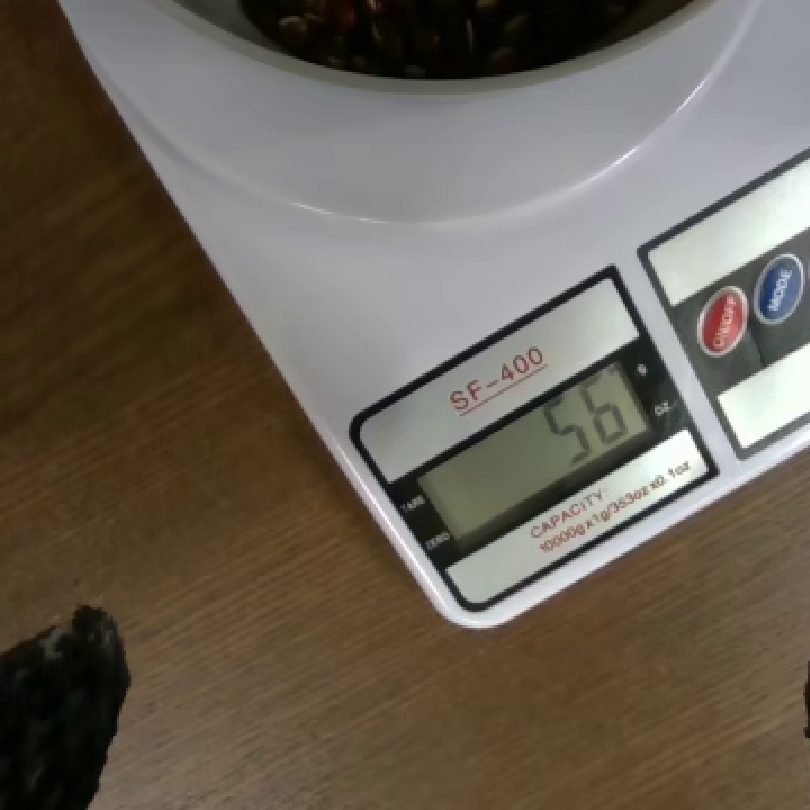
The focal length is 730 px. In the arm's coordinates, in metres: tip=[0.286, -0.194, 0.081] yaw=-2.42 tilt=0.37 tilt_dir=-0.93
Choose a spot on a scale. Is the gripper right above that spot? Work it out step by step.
Scale: pixel (597, 268)
Going straight down, the gripper lands at: (466, 526)
Gap right in the picture ≈ 0.027 m
Gap up in the picture ≈ 0.058 m
Picture right, in the arm's axes = (cos(yaw), sin(yaw)) = (cos(-2.42), sin(-2.42)) = (-0.751, -0.661)
Picture up, in the arm's axes = (-sin(yaw), cos(yaw)) = (0.661, -0.751)
Move = gap right × picture right + gap up × picture up = 0.027 × (-0.751, -0.661) + 0.058 × (0.661, -0.751) = (0.018, -0.061) m
New position = tip + move = (0.286, -0.194) + (0.018, -0.061) = (0.304, -0.255) m
Length of the move = √(0.018² + (-0.061)²) = 0.064 m
Lined up (within 0.02 m)? 0.064 ≥ 0.02, so no
